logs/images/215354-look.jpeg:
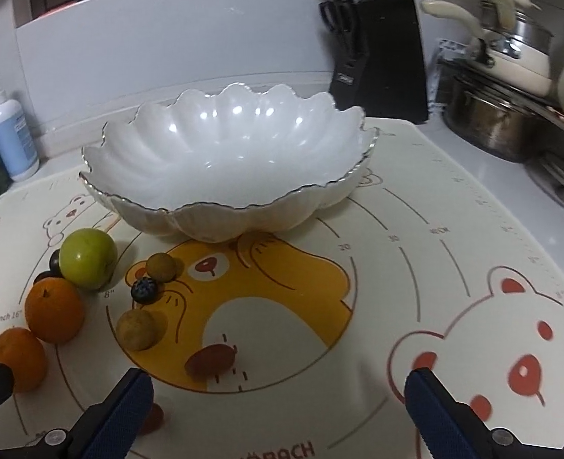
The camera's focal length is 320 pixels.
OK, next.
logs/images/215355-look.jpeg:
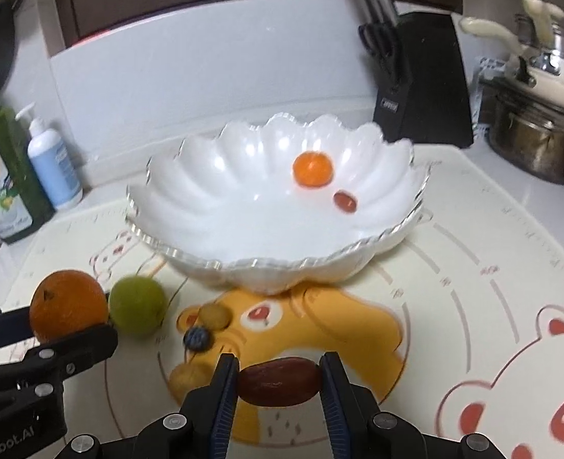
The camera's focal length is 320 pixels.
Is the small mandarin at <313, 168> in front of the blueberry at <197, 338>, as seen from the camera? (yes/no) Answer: no
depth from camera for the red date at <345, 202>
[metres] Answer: 0.317 m
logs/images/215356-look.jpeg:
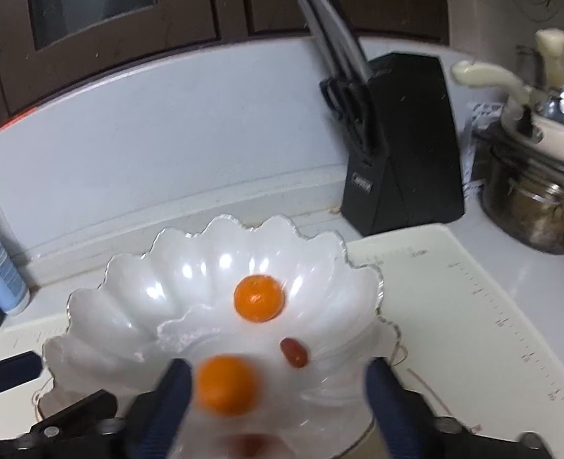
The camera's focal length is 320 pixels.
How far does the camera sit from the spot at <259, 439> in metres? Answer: 0.188 m
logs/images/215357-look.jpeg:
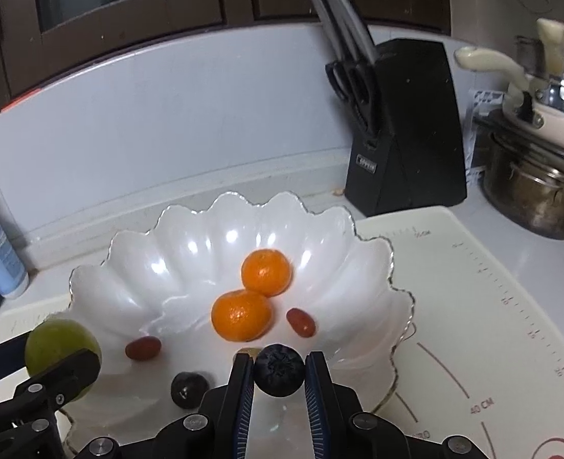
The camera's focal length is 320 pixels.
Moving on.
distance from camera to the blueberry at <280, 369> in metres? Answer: 0.109 m
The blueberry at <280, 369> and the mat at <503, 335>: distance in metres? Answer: 0.244 m
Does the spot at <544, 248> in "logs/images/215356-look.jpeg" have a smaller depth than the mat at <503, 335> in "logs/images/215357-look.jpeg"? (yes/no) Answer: no
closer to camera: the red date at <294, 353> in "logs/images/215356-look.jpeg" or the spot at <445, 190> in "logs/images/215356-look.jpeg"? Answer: the red date at <294, 353> in "logs/images/215356-look.jpeg"
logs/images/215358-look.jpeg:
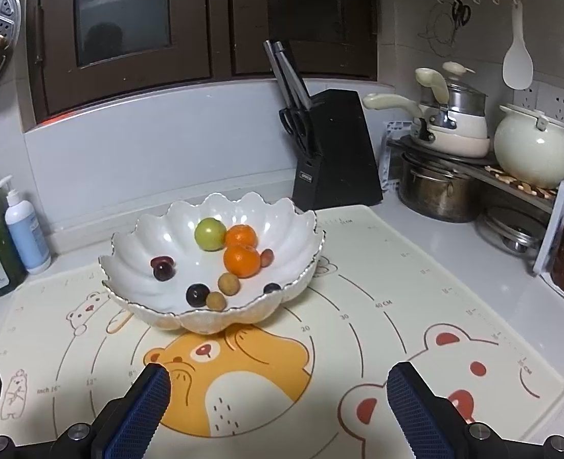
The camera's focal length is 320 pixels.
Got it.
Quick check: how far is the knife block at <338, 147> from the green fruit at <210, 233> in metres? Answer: 0.267 m
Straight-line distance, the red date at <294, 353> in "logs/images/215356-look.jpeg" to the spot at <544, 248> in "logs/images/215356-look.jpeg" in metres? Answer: 0.389 m
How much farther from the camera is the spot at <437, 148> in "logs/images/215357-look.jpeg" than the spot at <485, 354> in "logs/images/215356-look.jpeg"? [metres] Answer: 0.121 m
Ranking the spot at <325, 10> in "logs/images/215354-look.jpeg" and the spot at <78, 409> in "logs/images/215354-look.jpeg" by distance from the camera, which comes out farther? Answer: the spot at <325, 10> in "logs/images/215354-look.jpeg"
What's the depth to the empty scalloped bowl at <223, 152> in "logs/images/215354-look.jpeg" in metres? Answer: 0.371 m
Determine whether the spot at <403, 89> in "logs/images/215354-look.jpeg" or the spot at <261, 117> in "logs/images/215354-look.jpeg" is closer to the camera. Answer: the spot at <261, 117> in "logs/images/215354-look.jpeg"
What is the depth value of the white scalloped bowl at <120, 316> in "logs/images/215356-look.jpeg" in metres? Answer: 0.282 m
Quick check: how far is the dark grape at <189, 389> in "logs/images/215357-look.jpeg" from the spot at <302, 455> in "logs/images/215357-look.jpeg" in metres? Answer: 0.099 m
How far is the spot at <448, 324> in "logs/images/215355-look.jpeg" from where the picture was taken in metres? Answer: 0.212 m
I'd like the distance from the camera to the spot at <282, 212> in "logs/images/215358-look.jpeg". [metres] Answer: 0.471 m
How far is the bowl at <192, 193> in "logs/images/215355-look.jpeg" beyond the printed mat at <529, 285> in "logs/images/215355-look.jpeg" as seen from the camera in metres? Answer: 0.126 m
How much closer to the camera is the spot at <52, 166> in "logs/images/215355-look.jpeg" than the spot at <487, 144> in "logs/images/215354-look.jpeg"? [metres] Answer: 0.073 m
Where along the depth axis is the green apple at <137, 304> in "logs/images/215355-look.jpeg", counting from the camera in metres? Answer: 0.206 m
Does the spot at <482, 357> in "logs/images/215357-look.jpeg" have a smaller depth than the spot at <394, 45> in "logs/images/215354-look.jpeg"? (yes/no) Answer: yes
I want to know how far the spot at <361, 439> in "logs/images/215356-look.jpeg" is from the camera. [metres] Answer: 0.129 m
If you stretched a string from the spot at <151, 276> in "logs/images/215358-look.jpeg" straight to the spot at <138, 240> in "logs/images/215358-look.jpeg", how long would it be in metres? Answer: 0.062 m
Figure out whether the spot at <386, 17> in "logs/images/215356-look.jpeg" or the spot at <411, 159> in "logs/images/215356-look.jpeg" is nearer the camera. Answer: the spot at <411, 159> in "logs/images/215356-look.jpeg"
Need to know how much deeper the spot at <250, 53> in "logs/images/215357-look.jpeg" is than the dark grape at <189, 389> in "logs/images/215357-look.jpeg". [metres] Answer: 0.163 m
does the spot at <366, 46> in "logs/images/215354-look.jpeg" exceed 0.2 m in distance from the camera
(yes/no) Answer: yes
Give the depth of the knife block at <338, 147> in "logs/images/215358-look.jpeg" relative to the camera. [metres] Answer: 0.541 m
